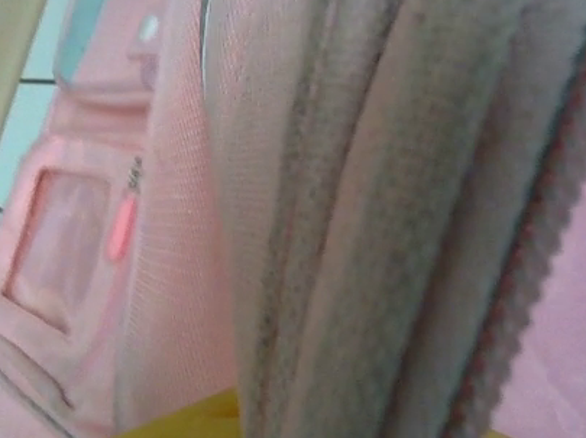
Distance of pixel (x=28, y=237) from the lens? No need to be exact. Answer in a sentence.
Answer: Pixel (x=28, y=237) is at a depth of 30 cm.
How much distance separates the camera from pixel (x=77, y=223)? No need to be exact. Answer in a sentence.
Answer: The depth of pixel (x=77, y=223) is 27 cm.
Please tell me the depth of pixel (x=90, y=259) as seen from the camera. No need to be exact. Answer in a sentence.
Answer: In this image, the depth of pixel (x=90, y=259) is roughly 26 cm.
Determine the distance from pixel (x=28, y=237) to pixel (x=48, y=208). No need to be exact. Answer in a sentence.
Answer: From pixel (x=28, y=237) to pixel (x=48, y=208) it is 2 cm.
